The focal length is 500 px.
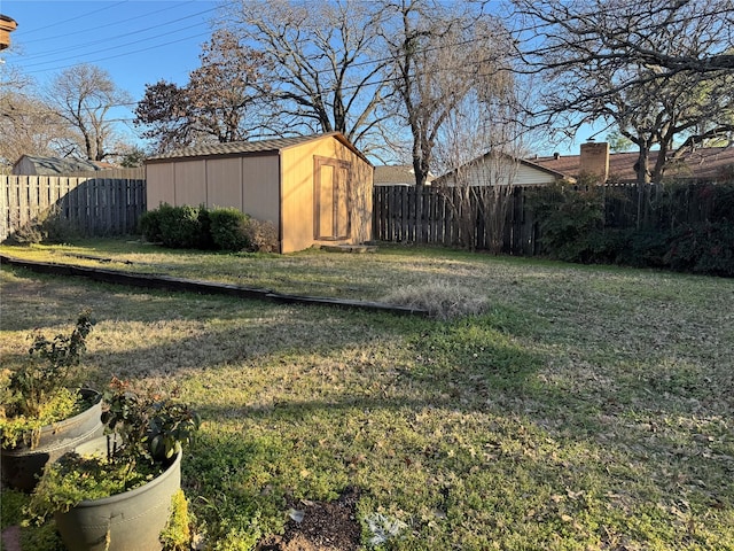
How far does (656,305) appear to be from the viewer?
636cm

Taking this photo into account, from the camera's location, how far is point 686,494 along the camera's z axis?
2.39 m

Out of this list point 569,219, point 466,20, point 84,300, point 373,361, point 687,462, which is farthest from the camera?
point 569,219

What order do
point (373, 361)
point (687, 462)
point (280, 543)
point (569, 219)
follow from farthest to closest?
1. point (569, 219)
2. point (373, 361)
3. point (687, 462)
4. point (280, 543)

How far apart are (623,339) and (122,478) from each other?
180 inches

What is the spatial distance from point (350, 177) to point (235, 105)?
439 inches

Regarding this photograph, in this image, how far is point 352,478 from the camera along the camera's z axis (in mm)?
2473

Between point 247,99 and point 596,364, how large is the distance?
21601mm

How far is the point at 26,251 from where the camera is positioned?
10367 millimetres

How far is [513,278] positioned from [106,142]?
129ft

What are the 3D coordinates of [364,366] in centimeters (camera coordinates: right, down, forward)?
(-2, 73, 400)

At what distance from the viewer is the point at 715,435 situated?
298 cm

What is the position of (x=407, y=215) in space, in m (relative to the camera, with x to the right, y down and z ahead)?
(1.24, -1.84, 15.24)

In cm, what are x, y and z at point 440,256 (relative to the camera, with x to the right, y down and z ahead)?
(175, -45, 1179)

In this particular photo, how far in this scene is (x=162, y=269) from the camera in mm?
8297

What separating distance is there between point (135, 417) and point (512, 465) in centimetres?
185

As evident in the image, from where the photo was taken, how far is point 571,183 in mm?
11906

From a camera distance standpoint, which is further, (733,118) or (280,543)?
(733,118)

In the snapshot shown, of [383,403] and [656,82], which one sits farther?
[656,82]

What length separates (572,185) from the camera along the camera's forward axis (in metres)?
11.8

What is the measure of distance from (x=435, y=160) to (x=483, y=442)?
11.7 meters

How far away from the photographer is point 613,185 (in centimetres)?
1136

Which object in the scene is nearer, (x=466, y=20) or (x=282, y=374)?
(x=282, y=374)
